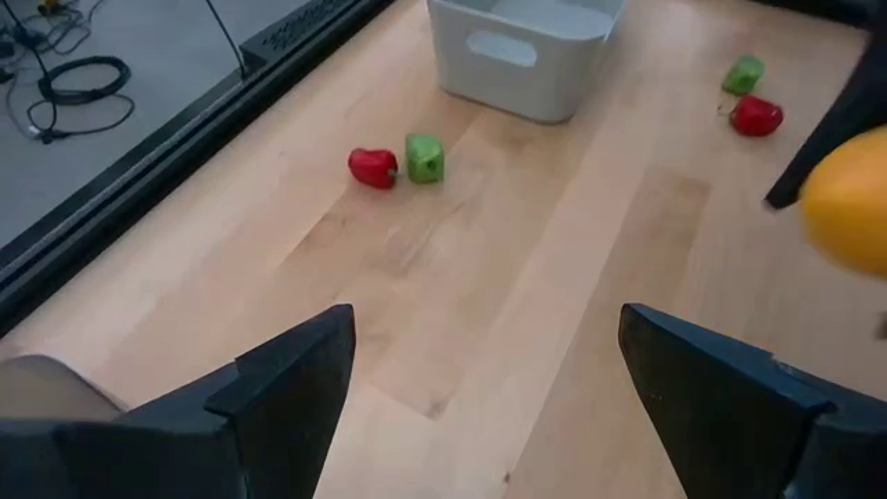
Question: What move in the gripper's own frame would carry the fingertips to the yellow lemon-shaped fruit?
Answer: 11.3 cm right, 2.8 cm up, 4.0 cm forward

